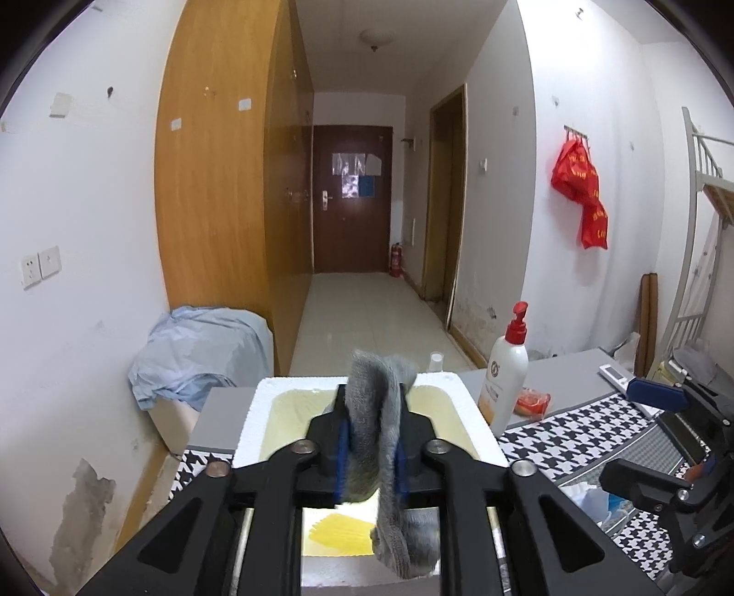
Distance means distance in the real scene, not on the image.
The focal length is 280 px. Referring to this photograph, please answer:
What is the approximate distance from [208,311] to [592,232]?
206.3cm

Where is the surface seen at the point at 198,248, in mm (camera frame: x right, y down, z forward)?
(-812, -337, 1143)

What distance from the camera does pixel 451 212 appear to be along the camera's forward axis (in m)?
2.40

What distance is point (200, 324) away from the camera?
114.8 centimetres

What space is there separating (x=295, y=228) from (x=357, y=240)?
5.477ft

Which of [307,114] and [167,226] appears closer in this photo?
[167,226]

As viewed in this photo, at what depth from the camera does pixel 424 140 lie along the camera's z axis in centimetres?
251.9

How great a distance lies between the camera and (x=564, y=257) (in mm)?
1264

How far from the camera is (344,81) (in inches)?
98.99

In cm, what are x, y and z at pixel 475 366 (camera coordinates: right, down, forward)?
(73.3, 32.7, 184.3)

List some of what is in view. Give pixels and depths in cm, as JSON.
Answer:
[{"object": "sock", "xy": [390, 440], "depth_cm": 8.0}]

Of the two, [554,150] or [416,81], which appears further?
[416,81]

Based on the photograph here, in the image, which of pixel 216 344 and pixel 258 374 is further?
pixel 258 374

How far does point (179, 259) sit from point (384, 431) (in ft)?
4.79

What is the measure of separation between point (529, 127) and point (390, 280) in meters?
2.67

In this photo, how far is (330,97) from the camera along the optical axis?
112.63 inches

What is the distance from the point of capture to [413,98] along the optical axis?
8.827 feet

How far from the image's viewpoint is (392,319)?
2545mm
